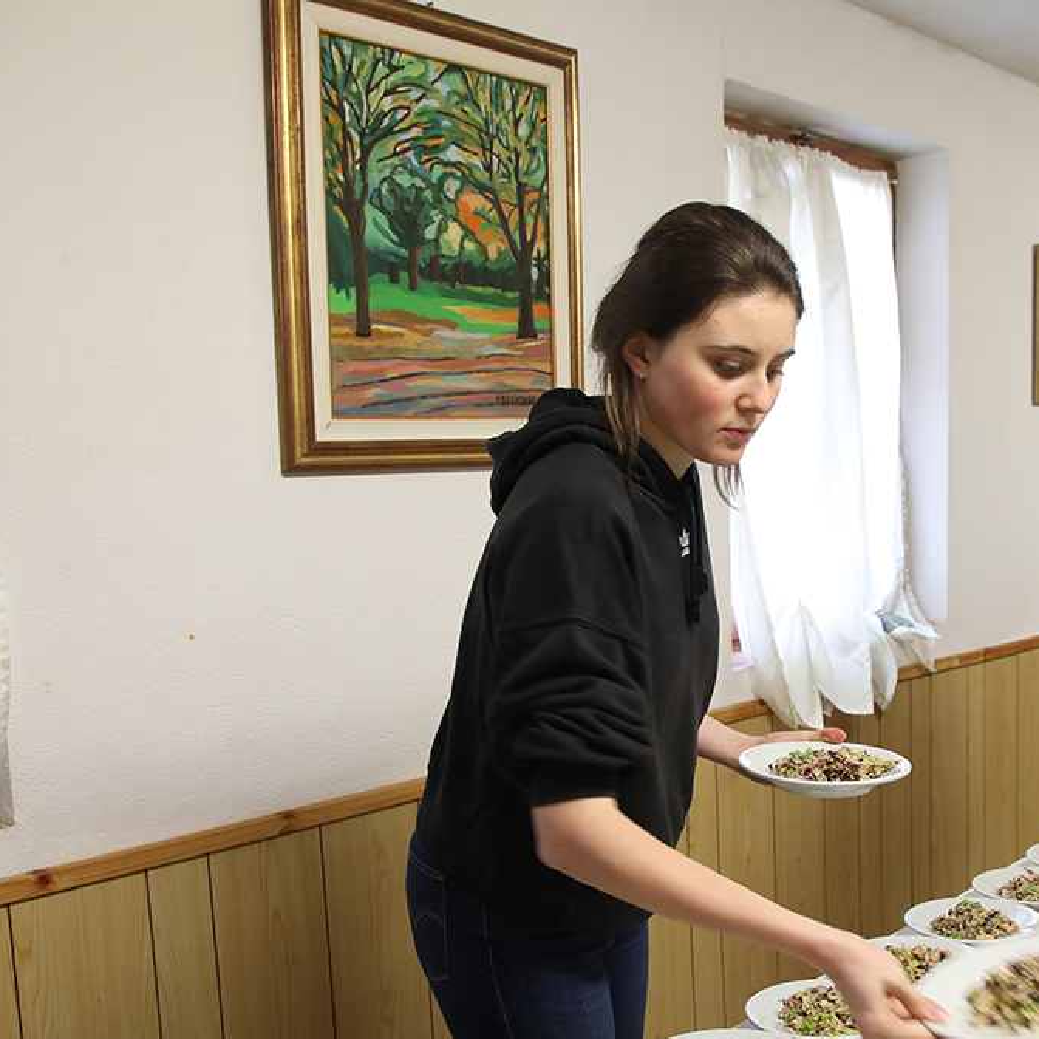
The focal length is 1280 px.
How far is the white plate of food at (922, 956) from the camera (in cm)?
163.5
